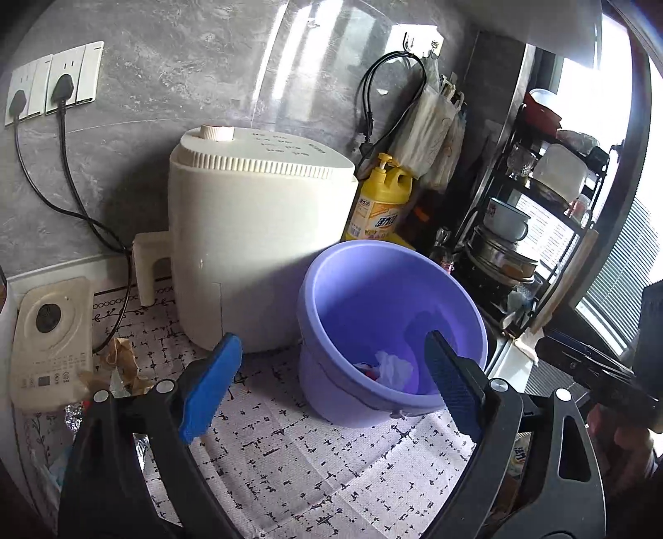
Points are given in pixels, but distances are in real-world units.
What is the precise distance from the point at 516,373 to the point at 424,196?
54.1 centimetres

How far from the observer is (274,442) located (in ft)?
0.770

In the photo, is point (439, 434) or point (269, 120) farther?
point (269, 120)

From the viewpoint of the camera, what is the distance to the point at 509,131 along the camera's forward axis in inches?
19.99

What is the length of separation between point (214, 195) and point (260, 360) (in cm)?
23.3

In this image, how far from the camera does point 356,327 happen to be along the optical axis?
0.353 metres

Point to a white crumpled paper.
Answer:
[391,367]

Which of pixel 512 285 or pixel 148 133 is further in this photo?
pixel 512 285

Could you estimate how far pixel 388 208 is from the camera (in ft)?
1.896

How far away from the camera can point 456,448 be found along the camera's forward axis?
0.858ft

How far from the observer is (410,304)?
324 mm

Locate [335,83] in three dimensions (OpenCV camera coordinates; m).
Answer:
(0.008, -0.338, 0.385)

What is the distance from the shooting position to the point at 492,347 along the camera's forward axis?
47.6 centimetres

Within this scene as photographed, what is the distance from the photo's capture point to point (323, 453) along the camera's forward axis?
0.781 feet

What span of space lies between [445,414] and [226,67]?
611mm

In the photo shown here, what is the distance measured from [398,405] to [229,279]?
0.184 metres

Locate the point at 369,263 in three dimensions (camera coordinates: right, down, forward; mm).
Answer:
(45, -3, 300)
